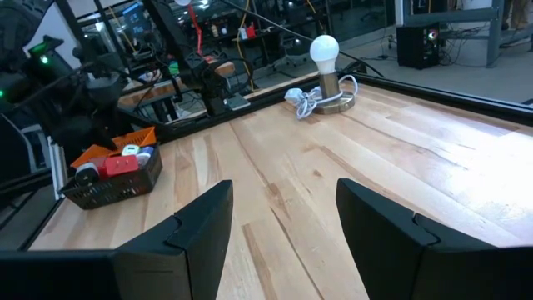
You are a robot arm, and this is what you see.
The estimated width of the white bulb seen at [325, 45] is 58 millimetres.
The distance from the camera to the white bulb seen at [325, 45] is 572 millimetres.
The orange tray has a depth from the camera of 622 millimetres.
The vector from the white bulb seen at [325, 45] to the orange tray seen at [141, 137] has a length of 455 millimetres.
